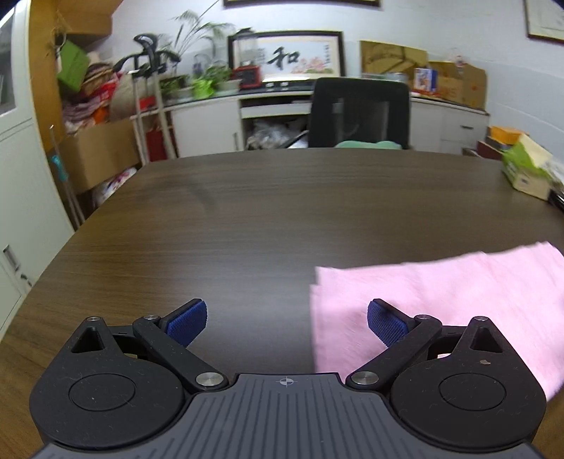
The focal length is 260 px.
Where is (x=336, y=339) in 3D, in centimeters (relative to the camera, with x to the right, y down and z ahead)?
(3.4, 6.8, 16.9)

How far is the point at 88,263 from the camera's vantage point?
24.7 cm

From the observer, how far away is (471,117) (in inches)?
49.42

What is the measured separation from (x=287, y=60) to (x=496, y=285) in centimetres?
191.1

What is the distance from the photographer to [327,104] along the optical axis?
100.5cm

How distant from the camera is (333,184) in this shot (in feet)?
1.22

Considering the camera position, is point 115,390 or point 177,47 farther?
point 177,47

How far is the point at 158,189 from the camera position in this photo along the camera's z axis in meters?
0.40

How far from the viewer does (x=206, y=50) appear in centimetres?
144.3

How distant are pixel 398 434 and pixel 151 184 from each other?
1.594 ft

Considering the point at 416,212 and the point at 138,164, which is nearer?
the point at 416,212

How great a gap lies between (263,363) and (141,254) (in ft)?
0.61

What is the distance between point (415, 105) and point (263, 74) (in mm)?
1052

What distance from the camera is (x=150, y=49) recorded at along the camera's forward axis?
898 millimetres

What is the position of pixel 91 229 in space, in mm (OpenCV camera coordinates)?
(-289, -15, 311)

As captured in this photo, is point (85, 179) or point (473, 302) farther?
point (85, 179)

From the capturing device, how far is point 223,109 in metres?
1.28

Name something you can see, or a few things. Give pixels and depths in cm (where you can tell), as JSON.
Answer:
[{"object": "black office chair", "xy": [360, 112], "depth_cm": 97.4}, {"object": "dark wooden table", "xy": [282, 211], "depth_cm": 31.6}, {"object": "green tissue box", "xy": [525, 165]}, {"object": "pink towel", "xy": [458, 293], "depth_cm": 18.5}]
